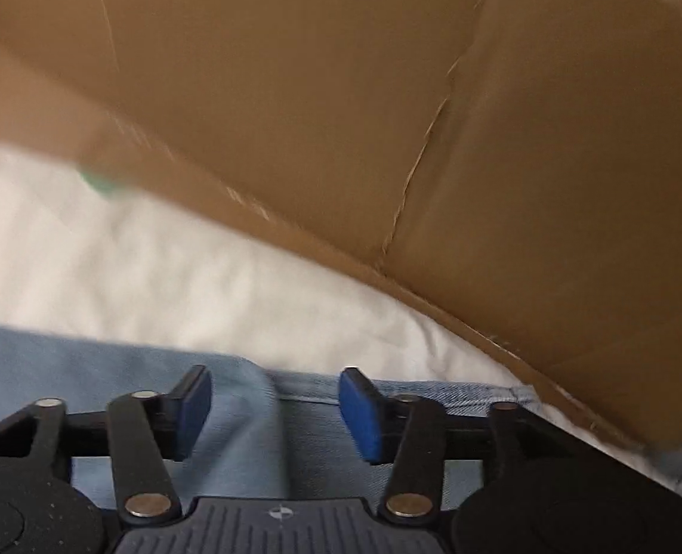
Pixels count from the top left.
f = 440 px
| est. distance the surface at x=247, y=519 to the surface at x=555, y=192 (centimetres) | 13.5 |
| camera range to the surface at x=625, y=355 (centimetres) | 17.1 |
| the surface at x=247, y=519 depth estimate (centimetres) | 5.5 |
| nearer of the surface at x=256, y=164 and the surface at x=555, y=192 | surface at x=555, y=192 |
